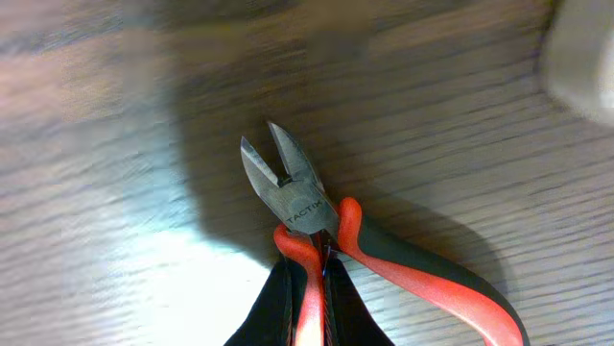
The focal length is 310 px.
the spot at <125, 16> z distance from camera - 0.067m
pixel of the pliers - <296, 197>
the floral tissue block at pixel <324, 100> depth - not in frame
